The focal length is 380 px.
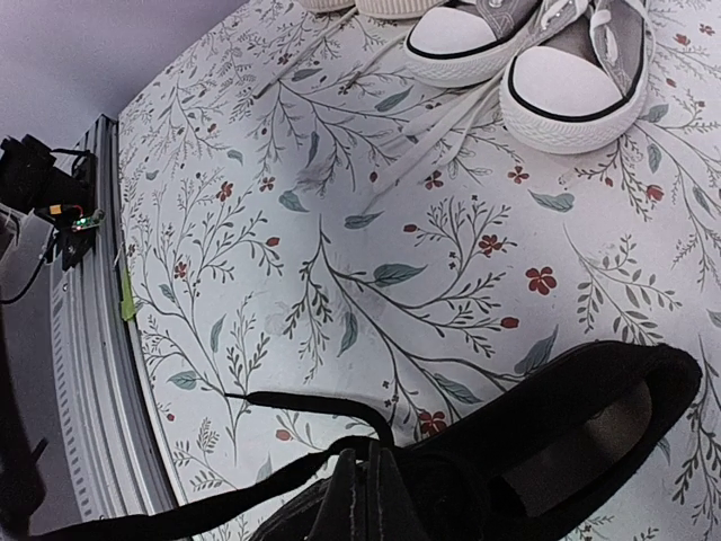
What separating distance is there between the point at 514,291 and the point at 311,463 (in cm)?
15.1

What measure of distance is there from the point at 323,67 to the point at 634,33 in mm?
266

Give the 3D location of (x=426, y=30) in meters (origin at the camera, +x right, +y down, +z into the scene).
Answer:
(0.046, -0.169, 0.237)

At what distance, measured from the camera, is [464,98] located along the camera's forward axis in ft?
0.805

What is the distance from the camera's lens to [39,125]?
0.479m

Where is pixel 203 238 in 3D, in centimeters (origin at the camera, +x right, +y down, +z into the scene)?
(-13.2, -2.5, 30.1)

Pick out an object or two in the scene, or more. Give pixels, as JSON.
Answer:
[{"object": "shoe", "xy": [563, 445]}, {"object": "black lace", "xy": [224, 496]}]

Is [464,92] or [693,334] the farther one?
[464,92]

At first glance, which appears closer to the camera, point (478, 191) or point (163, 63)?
point (478, 191)

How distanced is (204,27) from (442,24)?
48.9 centimetres

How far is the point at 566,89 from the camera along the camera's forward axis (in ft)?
0.578

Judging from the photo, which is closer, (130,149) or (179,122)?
(179,122)

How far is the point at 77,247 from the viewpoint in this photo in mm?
378

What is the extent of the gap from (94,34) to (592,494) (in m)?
0.753

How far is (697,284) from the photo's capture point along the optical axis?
0.155m

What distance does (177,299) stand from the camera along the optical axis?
289 mm

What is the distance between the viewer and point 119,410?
0.903 ft

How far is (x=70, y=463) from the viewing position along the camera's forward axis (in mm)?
279
